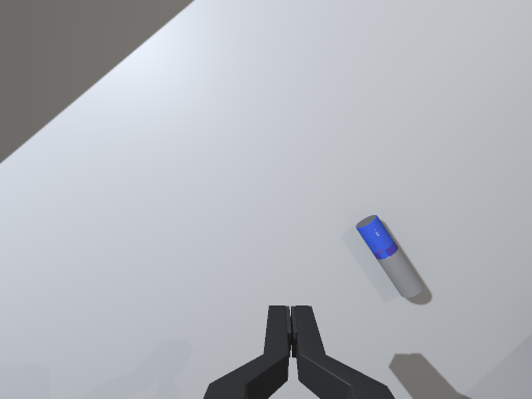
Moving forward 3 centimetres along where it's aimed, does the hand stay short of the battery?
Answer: yes
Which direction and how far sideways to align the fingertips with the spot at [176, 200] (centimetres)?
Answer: 8.9 centimetres left
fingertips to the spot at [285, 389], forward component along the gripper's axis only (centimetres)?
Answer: approximately 6.4 centimetres
